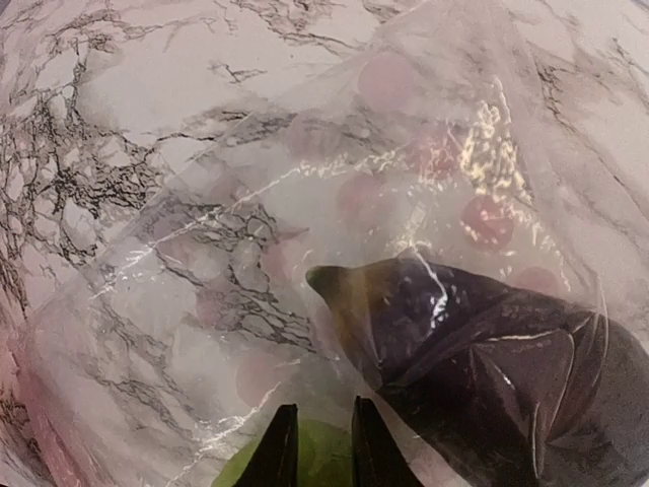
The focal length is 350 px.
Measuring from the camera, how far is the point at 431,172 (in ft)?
0.498

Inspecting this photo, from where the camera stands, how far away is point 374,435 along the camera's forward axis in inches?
3.34

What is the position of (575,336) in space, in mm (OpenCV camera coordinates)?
(124, 46, 131)

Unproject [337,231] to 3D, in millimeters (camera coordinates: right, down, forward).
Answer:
(9, -4, 154)

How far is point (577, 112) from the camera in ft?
0.473

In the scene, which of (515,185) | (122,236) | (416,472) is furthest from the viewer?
(122,236)

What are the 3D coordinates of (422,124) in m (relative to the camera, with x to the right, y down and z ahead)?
(0.050, -0.056, 0.156)

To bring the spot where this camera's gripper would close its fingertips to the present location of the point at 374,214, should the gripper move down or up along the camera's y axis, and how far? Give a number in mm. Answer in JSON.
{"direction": "up", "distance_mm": 63}

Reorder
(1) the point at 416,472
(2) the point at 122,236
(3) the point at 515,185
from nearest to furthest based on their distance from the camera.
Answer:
(1) the point at 416,472
(3) the point at 515,185
(2) the point at 122,236

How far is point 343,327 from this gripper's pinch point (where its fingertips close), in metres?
0.056

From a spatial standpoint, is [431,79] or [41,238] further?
[41,238]

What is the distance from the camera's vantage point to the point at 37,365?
0.170 metres

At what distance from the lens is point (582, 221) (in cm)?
13.7

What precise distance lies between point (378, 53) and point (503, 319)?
14.4 cm

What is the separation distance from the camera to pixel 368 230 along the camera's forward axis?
0.152m

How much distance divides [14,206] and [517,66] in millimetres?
343

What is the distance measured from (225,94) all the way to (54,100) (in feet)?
0.511

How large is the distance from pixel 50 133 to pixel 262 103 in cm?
16.7

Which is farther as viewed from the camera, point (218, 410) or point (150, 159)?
point (150, 159)

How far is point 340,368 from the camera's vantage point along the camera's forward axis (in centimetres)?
14.5

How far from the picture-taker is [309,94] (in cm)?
16.6

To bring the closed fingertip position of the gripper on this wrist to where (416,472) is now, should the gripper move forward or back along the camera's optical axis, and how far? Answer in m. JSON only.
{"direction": "back", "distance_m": 0.036}

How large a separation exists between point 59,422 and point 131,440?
6.4cm

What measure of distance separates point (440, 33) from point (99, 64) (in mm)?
227

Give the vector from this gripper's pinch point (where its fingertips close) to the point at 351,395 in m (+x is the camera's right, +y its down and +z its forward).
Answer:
(0.013, 0.016, 0.049)

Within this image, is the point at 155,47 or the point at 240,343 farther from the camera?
the point at 155,47

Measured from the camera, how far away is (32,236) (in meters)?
0.183
